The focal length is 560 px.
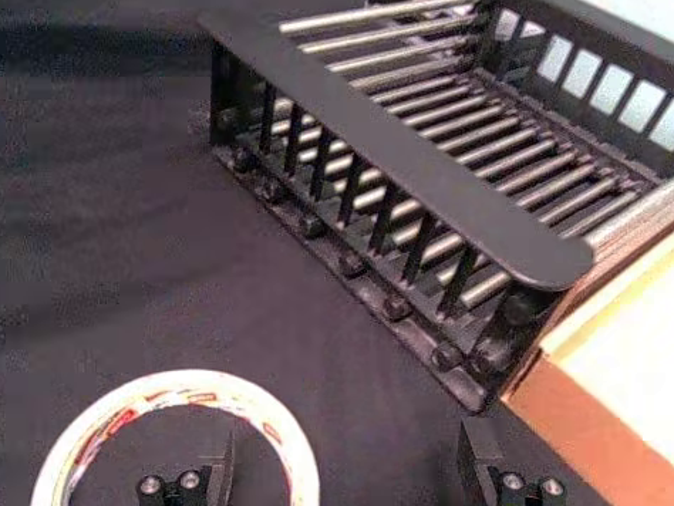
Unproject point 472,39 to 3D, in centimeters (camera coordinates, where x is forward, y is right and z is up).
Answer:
(42.2, 10.1, 16.0)

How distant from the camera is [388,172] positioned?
0.198 metres

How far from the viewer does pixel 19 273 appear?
24.7 centimetres

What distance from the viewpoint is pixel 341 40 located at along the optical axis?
1.110 ft

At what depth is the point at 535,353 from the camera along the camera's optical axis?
21.7 cm

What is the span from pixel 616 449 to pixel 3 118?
36.0 centimetres

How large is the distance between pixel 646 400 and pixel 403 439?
0.390 feet

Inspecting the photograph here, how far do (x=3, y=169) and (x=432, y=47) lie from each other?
28.3 cm

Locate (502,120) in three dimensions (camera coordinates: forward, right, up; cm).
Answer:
(41.3, 12.1, 9.7)

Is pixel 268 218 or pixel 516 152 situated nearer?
pixel 268 218

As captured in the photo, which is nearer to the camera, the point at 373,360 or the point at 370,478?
the point at 370,478

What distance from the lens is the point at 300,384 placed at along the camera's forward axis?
0.755ft

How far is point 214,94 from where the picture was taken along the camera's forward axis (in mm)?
308

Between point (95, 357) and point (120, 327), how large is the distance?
1.7 cm

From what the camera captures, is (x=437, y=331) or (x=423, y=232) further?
(x=437, y=331)

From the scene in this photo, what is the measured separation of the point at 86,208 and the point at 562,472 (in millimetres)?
253

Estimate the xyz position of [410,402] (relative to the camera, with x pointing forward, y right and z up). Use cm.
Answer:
(23.2, 3.0, -6.3)

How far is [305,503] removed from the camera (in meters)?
0.184

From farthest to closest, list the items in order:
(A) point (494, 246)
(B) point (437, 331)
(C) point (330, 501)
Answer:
(B) point (437, 331) → (C) point (330, 501) → (A) point (494, 246)

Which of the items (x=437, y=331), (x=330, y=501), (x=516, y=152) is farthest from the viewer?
(x=516, y=152)

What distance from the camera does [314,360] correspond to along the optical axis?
9.44 inches

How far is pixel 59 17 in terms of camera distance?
1.427ft

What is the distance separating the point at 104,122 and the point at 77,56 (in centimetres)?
9.2
